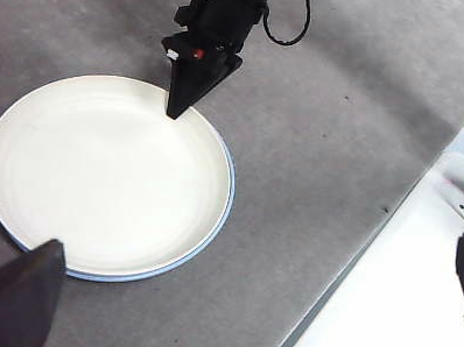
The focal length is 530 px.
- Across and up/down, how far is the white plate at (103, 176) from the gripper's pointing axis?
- The gripper should go 14.5 centimeters left and 14.0 centimeters down.
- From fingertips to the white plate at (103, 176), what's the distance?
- Distance is 38.2 centimeters.
